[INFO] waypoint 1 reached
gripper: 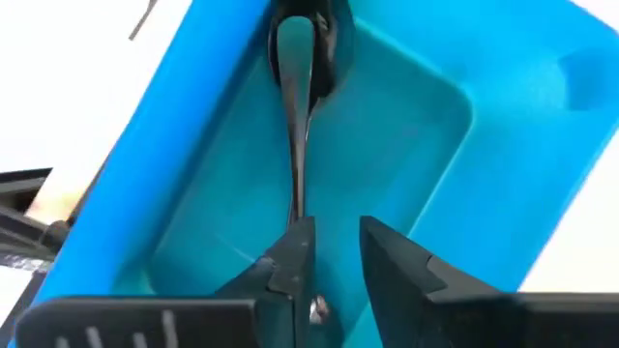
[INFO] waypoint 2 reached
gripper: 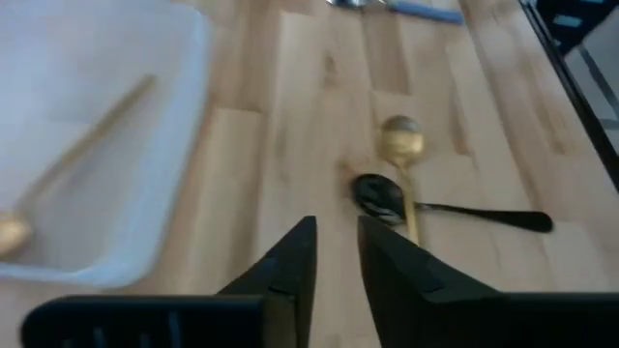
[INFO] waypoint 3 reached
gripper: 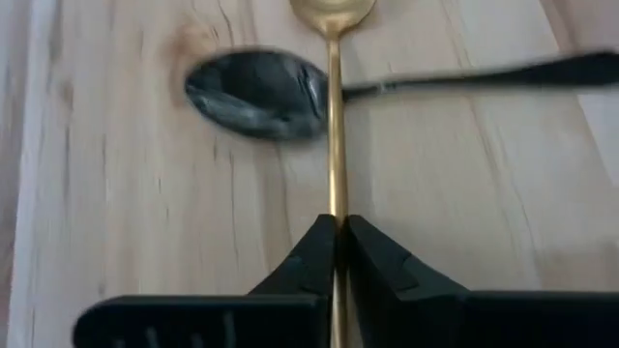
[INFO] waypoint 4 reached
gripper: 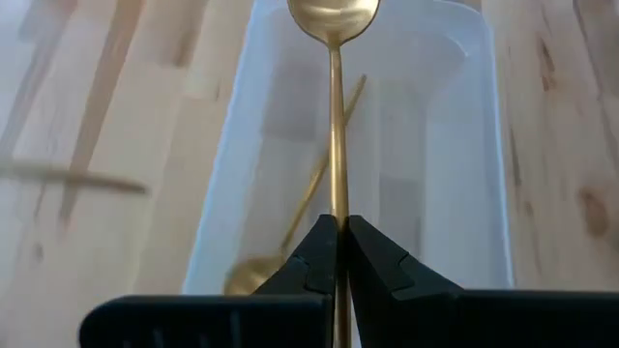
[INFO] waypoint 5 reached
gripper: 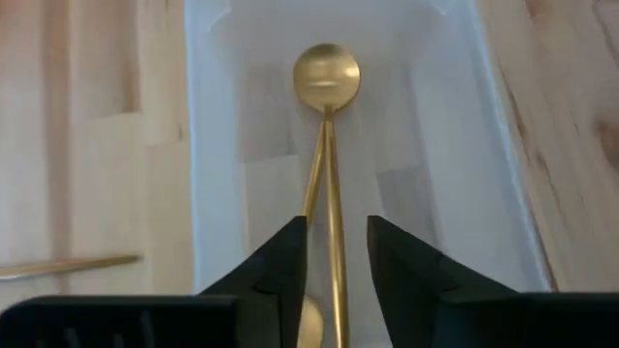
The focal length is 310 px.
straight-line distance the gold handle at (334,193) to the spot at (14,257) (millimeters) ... 180
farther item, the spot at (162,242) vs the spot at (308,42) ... spot at (308,42)
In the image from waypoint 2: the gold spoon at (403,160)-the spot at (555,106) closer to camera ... gold spoon at (403,160)
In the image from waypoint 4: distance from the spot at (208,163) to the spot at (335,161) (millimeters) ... 110
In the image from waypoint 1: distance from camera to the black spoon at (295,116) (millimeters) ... 136
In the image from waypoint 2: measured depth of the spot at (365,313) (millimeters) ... 196
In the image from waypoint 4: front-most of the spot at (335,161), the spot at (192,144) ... spot at (335,161)
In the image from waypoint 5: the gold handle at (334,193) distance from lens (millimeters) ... 181
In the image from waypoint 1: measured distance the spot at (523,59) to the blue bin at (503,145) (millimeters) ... 35
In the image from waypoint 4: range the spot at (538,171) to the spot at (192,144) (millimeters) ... 237
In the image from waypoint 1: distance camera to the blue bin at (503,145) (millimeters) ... 131
